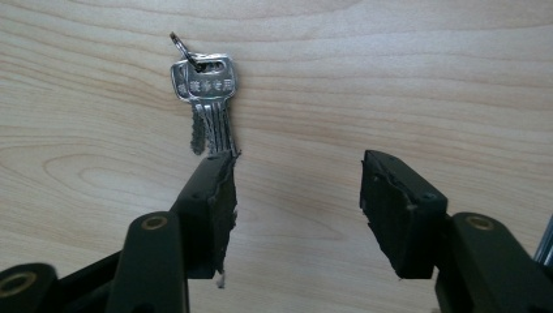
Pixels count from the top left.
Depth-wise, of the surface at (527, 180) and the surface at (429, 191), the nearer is the surface at (429, 191).
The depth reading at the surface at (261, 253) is 0.16 meters.
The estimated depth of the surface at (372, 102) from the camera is 0.14 meters.
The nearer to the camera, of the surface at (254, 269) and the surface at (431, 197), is the surface at (431, 197).
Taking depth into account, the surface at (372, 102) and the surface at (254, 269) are 0.11 meters apart.
